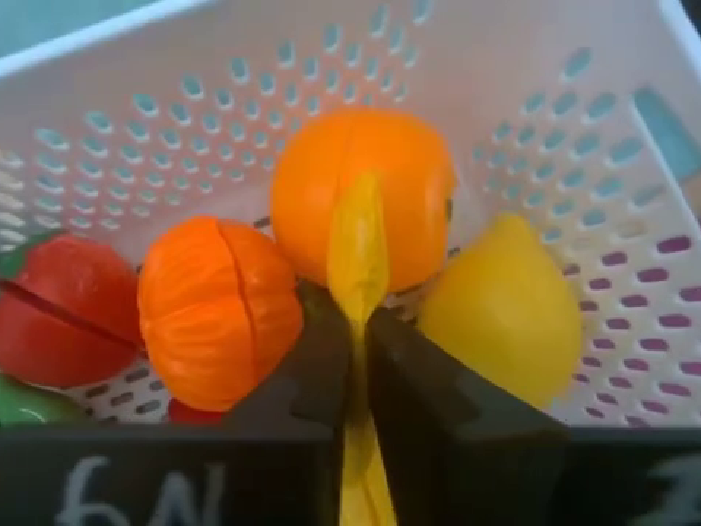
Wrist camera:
[INFO] point 86,35 distance from viewpoint: 82 millimetres
[INFO] camera range to the lemon near 501,313: 126 millimetres
[INFO] point 586,161 z distance from camera: 120 millimetres
[INFO] depth of point 608,111: 111 millimetres
[INFO] measured depth of point 415,336: 91 millimetres
[INFO] point 121,183 distance from viewpoint: 123 millimetres
[INFO] estimated depth of point 224,57: 98 millimetres
